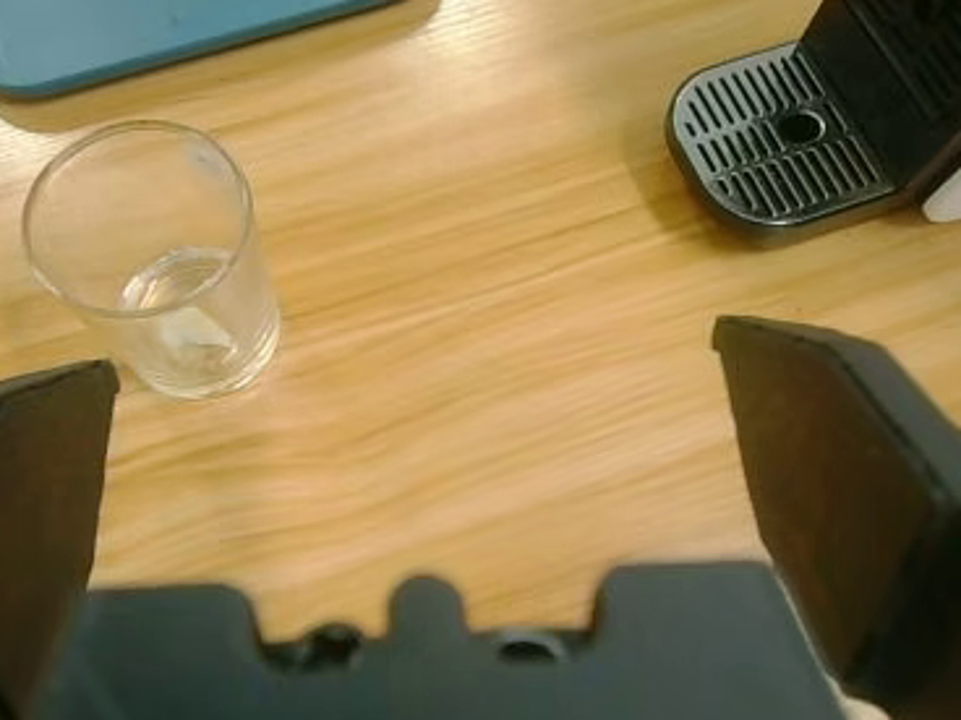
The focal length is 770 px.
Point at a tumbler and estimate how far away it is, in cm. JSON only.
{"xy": [152, 256], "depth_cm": 31.6}
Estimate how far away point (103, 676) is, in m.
0.054
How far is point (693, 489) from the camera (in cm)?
30.3
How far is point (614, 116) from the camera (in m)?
0.360
